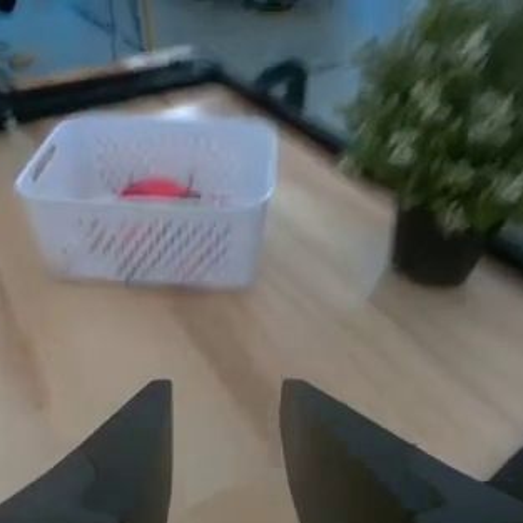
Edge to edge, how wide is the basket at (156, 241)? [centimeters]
17.5 centimeters
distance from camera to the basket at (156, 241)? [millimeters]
408 millimeters
